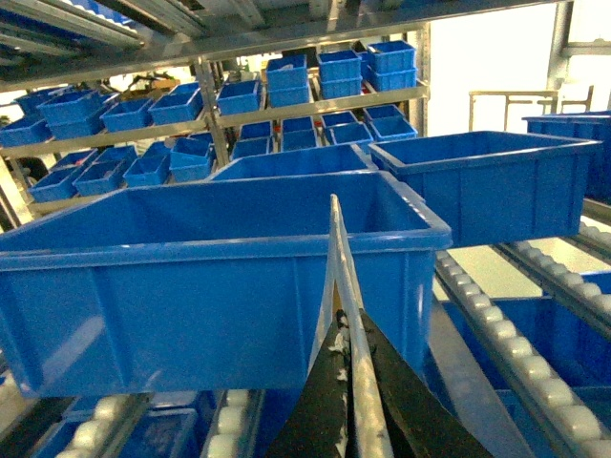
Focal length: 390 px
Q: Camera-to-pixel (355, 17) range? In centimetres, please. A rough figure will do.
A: 87
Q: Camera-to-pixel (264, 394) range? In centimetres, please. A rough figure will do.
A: 46
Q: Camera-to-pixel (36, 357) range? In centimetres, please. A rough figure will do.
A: 40
